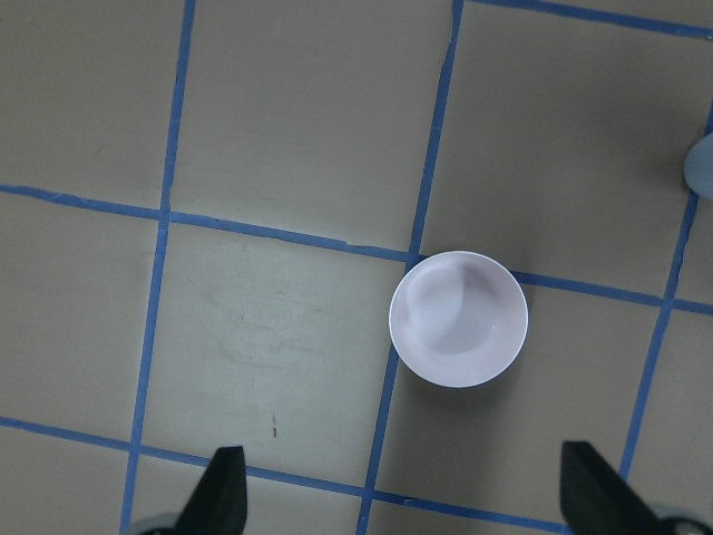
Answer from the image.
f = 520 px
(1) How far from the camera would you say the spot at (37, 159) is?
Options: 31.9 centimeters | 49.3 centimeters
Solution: 49.3 centimeters
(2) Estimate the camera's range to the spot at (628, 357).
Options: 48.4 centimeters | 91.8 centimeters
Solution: 48.4 centimeters
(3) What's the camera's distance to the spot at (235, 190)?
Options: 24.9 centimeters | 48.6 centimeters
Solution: 48.6 centimeters
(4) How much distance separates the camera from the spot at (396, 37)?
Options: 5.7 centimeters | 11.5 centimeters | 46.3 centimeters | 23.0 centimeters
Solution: 46.3 centimeters
